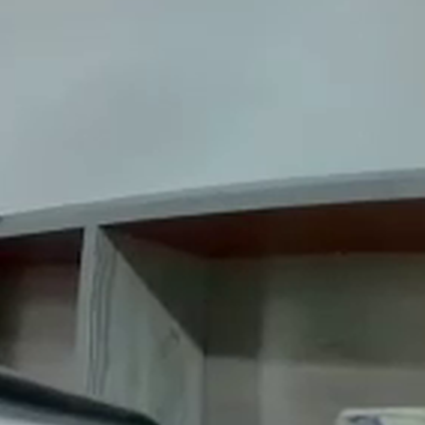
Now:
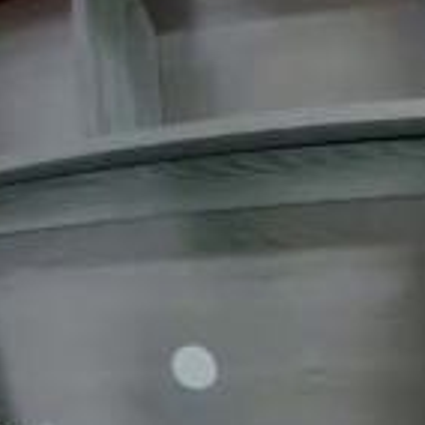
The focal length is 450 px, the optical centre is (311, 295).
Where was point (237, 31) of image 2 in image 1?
[291, 374]
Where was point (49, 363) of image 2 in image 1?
out of view
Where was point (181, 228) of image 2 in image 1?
out of view
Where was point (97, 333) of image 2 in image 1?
out of view
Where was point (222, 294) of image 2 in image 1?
out of view
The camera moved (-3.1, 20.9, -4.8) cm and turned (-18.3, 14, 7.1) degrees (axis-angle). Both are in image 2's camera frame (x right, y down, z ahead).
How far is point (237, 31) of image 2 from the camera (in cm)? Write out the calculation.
Match in image 1: (291, 374)
Lens distortion: too large to triangulate
Estimated depth ≈ 39.3 cm
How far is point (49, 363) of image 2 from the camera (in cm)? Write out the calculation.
Match in image 1: out of view, so can't triangulate
Estimated depth ≈ 49.4 cm
